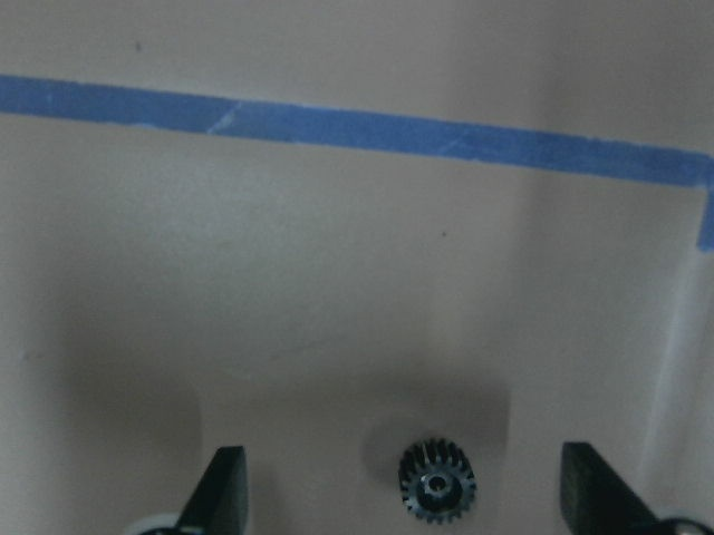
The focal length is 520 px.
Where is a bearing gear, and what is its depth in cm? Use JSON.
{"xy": [437, 482], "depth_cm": 15.3}
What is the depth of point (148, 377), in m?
0.150
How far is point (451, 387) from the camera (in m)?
0.151
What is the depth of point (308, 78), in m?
0.135
